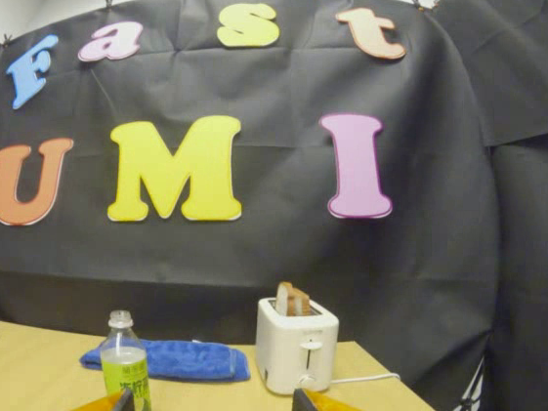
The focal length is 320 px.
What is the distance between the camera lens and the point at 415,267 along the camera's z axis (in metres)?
0.749

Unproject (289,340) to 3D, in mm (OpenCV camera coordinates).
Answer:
(33, 252, 480)

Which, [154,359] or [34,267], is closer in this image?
[154,359]

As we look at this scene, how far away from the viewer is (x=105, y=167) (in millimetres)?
806

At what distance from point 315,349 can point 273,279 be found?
287 mm

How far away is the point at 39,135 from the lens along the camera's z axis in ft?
2.718

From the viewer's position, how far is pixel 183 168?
80.7 cm

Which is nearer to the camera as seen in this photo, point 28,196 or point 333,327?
point 333,327

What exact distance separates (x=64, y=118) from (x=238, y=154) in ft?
2.018

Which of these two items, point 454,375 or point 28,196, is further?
point 28,196

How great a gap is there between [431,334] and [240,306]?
1.742ft

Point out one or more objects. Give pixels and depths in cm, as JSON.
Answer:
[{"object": "bottle", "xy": [127, 373], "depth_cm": 30.4}]

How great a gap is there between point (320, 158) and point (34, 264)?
898 millimetres

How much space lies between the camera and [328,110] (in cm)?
85.6

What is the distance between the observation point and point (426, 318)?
2.359ft

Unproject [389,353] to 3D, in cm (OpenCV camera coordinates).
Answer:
(33.2, 42.9, 71.9)

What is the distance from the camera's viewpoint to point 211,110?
856 mm

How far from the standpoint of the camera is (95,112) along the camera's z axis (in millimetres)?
847
